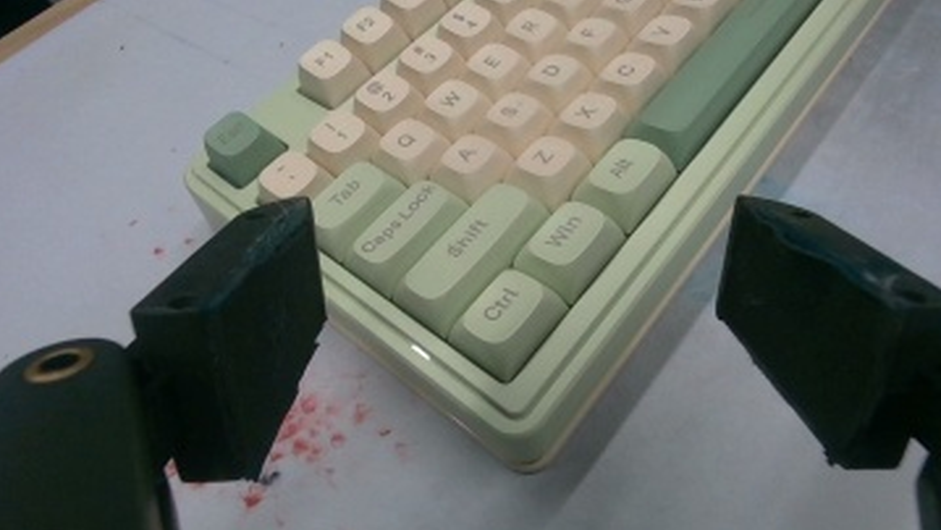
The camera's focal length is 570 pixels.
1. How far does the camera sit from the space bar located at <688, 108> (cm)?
Around 14.7 centimeters.
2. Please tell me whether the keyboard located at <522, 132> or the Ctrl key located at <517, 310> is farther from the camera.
The keyboard.
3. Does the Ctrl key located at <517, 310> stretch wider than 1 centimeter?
Yes.
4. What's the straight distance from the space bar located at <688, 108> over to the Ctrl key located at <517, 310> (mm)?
Around 71 millimeters.
